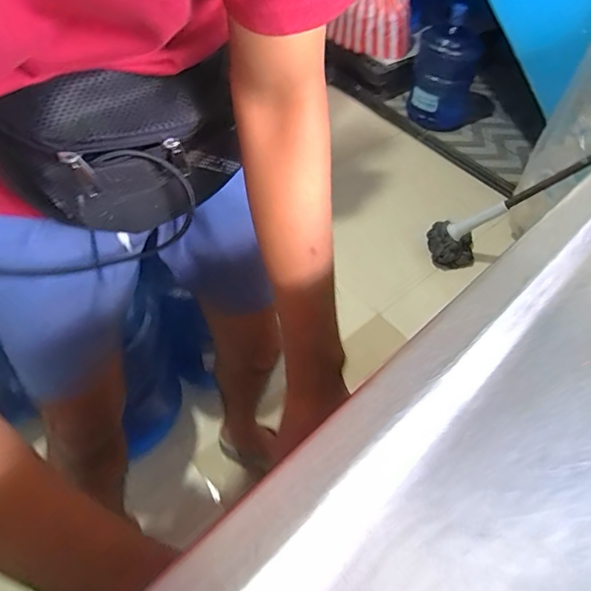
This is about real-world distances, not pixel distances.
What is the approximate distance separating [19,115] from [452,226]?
1.191 metres

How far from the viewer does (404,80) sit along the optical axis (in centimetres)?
193.8

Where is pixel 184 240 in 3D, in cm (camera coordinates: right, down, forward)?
(-12.3, -6.4, 54.3)

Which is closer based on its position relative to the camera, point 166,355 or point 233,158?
point 233,158

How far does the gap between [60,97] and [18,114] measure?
0.030 meters

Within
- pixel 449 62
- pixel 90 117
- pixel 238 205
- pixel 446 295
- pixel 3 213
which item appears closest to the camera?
pixel 90 117

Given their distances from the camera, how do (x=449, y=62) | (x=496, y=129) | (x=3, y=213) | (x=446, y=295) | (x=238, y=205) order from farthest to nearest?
(x=496, y=129)
(x=449, y=62)
(x=446, y=295)
(x=238, y=205)
(x=3, y=213)

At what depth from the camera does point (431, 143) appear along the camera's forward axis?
1.780 meters

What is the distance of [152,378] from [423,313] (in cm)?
87.3

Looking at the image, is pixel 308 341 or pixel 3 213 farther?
pixel 3 213

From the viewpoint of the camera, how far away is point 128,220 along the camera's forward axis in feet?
1.413

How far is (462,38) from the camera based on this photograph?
1.593 metres

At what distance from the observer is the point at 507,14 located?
4.397ft

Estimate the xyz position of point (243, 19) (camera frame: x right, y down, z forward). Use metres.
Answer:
(-0.031, -0.164, 0.271)

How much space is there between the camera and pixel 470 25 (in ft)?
5.281

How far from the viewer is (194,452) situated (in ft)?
3.554

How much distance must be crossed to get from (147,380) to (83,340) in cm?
38.7

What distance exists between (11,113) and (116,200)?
8.8 centimetres

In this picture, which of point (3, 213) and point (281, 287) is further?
point (3, 213)

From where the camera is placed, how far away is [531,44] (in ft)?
4.335

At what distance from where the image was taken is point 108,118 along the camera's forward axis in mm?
347

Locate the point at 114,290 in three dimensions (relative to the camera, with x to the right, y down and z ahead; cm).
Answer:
(-18.9, -0.7, 52.7)

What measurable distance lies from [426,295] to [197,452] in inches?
32.24
